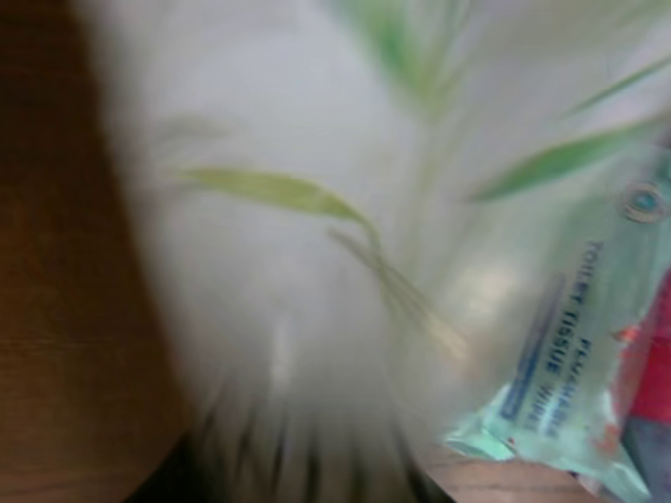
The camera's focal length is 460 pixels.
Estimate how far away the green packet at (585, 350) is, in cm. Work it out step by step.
Actual span ≈ 9.9 cm
Endpoints: (548, 465), (645, 171)
Span in the image = √((645 - 548)² + (465 - 171)²) = 310 px
Depth = focal length × actual span / span in the image = 460 × 9.9 / 310 = 14.7 cm
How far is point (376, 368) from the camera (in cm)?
17.6
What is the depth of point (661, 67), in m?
0.187
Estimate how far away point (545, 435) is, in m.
0.143
